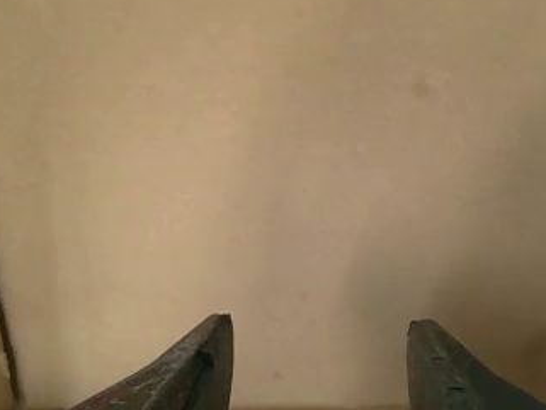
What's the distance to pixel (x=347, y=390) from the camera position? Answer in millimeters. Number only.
196
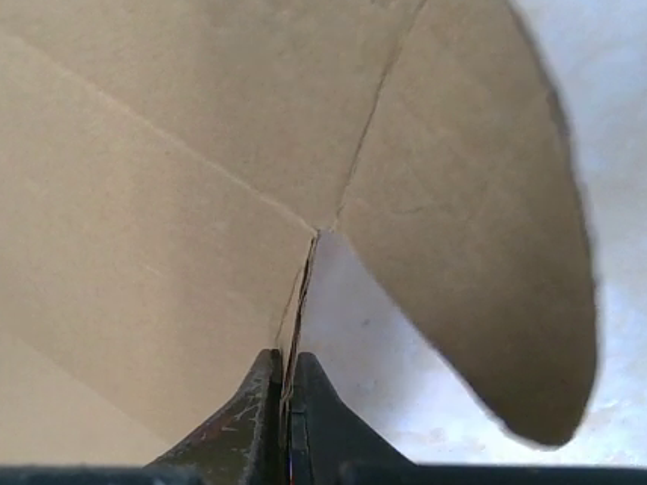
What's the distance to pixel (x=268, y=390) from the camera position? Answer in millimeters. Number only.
109
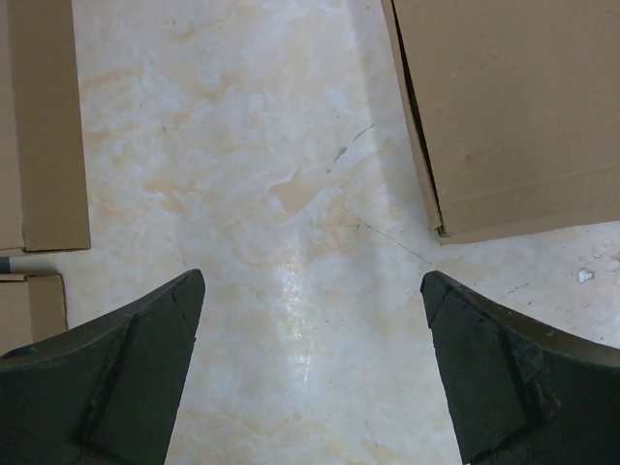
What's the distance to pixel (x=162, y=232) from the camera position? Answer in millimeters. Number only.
329
